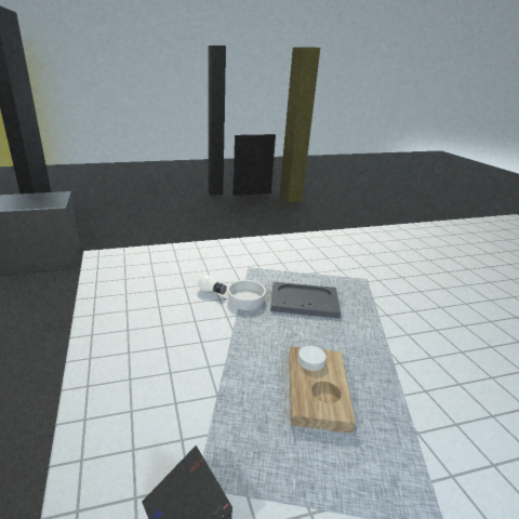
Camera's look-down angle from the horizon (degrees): 27 deg
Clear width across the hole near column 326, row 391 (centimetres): 3.2 centimetres
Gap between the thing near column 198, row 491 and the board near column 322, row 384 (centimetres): 11.0 centimetres
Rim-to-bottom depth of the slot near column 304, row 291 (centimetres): 0.5 centimetres
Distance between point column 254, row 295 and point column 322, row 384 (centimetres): 20.6 centimetres
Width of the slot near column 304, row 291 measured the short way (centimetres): 3.7 centimetres
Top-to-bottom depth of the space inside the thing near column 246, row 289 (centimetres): 1.5 centimetres
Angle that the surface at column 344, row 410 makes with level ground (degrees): 0 deg
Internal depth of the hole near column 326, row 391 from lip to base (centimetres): 0.9 centimetres
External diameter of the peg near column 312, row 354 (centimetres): 3.2 centimetres
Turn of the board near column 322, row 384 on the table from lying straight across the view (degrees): 87 deg
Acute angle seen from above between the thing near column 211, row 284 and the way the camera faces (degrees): 63 deg
